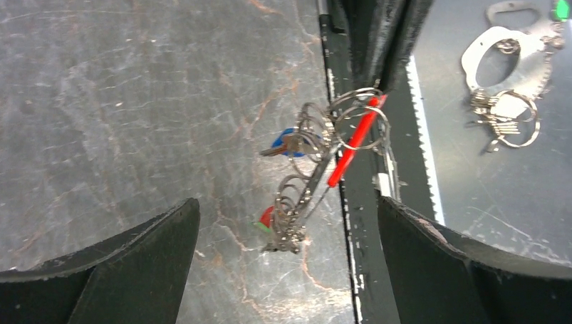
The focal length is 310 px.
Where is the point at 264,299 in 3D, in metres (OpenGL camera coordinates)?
(-0.021, -0.133, -0.295)

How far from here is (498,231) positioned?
379 millimetres

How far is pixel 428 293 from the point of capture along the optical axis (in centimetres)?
9.3

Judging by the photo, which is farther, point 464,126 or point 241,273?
point 464,126

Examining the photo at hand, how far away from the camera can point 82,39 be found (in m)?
0.312

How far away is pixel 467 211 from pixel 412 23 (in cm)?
34.2

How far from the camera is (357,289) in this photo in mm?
319

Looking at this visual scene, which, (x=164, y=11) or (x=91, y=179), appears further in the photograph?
(x=164, y=11)

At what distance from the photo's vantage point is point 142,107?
310mm

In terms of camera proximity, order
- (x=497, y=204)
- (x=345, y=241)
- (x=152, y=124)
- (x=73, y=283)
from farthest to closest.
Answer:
(x=497, y=204) → (x=345, y=241) → (x=152, y=124) → (x=73, y=283)

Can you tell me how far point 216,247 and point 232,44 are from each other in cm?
22.3

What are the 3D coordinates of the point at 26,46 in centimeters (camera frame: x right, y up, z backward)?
(-24.8, 11.0, -29.7)

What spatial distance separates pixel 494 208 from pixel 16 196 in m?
0.513

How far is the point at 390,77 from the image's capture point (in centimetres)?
11.9

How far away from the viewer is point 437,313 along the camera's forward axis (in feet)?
0.288

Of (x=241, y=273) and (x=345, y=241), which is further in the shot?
(x=345, y=241)

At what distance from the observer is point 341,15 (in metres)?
0.397

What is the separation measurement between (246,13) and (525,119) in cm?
41.5

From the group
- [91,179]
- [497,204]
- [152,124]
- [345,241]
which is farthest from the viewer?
[497,204]

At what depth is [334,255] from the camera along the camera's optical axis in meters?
0.323

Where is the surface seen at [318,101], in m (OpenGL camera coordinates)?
(0.038, 0.071, -0.362)

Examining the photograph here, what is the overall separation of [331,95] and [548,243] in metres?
0.347

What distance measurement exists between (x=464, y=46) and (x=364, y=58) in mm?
420
